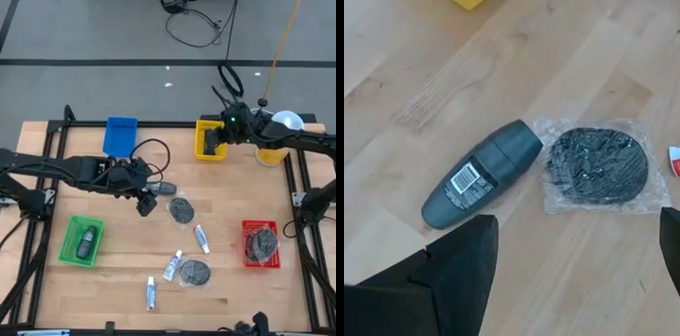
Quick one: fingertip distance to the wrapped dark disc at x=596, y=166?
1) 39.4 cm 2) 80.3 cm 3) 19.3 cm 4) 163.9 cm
3
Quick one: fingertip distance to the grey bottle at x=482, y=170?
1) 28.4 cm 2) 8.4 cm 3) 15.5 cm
3
